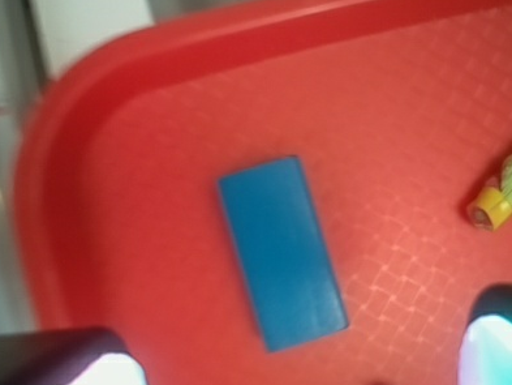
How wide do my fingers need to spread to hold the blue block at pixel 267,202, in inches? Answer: 1.1 inches
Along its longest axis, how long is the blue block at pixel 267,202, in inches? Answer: 2.3 inches
